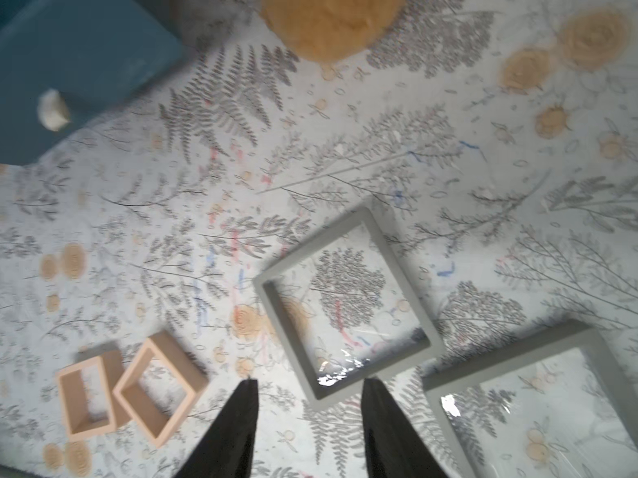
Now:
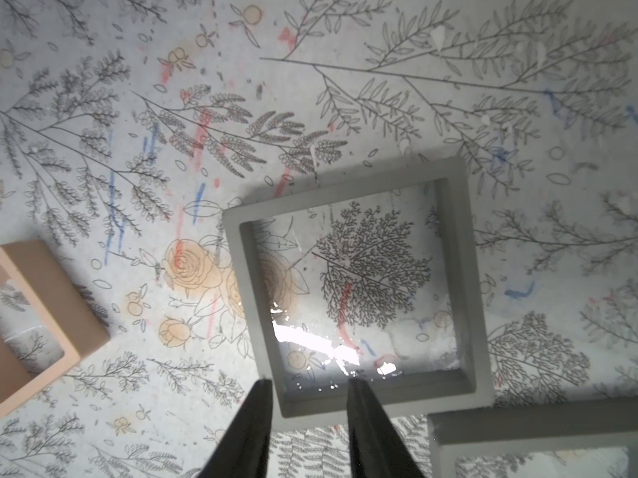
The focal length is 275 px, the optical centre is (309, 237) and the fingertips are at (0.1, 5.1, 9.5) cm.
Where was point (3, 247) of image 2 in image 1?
[149, 337]
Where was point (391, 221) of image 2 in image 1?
[349, 254]
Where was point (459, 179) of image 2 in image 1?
[370, 217]
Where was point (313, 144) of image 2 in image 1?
[293, 226]
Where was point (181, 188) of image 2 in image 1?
[230, 275]
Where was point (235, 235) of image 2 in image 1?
[262, 292]
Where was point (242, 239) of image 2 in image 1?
[266, 293]
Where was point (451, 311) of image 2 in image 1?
[406, 298]
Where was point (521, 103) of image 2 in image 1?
[397, 163]
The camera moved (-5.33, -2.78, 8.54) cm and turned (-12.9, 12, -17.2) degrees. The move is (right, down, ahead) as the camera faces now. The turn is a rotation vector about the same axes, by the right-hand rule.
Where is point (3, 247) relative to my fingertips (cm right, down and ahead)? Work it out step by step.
Same point in image 1: (149, 337)
Lens distortion: small
Without the rotation = (149, 337) rotated by (12.9, -12, 17.2) degrees = (52, 216)
Disparity in x = 52 - 3 = 49 px
Pixels from centre = 52 - 309 = -257 px
Depth = (focal length * move right - pixels from centre * move ahead) / disparity = (275 * (-5.33) - (-257) * 8.54) / 49 = (-1465.75 - (-2194.78)) / 49 = 729.03 / 49 = 14.9 cm
Right of the camera = (x - centre x) * depth / focal length = (3 - 309) * 14.9 / 275 = -16.6 cm
Down from the camera = (y - centre y) * depth / focal length = (247 - 237) * 14.9 / 275 = 0.5 cm
Offset = (right, down, depth) - fingertips = (-16.6, 0.5, 14.9) - (0.1, 5.1, 9.5) = (-16.7, -4.6, 5.4) cm
Would closing now pinch that exact spot? no
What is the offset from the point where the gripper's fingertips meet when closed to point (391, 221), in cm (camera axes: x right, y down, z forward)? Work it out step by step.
Same point in image 1: (349, 254)
Lens distortion: small
Without the rotation = (349, 254) rotated by (12.9, -12, 17.2) degrees = (294, 195)
Disparity in x = 294 - 391 = -97 px
Pixels from centre = 294 - 309 = -15 px
Depth = (focal length * move right - pixels from centre * move ahead) / disparity = (275 * (-5.33) - (-15) * 8.54) / (-97) = (-1465.75 - (-128.1)) / (-97) = -1337.65 / (-97) = 13.8 cm
Right of the camera = (x - centre x) * depth / focal length = (391 - 309) * 13.8 / 275 = 4.1 cm
Down from the camera = (y - centre y) * depth / focal length = (221 - 237) * 13.8 / 275 = -0.8 cm
Offset = (right, down, depth) - fingertips = (4.1, -0.8, 13.8) - (0.1, 5.1, 9.5) = (4.0, -5.9, 4.3) cm
Would closing now pinch that exact spot? no
